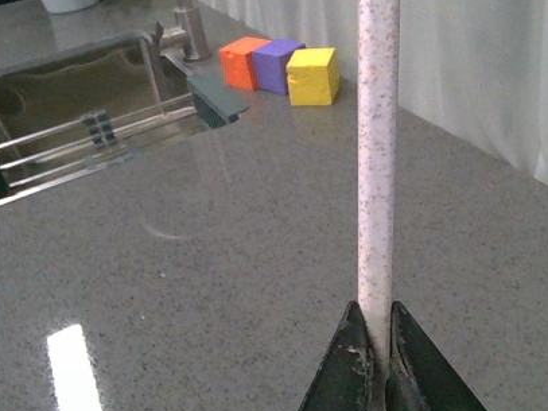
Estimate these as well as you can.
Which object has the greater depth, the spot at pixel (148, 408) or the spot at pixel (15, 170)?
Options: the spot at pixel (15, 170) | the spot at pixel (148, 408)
the spot at pixel (15, 170)
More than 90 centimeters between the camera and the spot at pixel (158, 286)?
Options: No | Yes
No
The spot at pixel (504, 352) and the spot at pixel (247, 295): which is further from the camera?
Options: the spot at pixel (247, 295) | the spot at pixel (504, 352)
the spot at pixel (247, 295)
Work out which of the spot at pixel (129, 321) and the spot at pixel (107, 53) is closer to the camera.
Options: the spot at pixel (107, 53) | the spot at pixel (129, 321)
the spot at pixel (129, 321)
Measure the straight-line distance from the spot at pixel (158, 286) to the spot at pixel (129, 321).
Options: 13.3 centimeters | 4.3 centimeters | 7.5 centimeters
4.3 centimeters
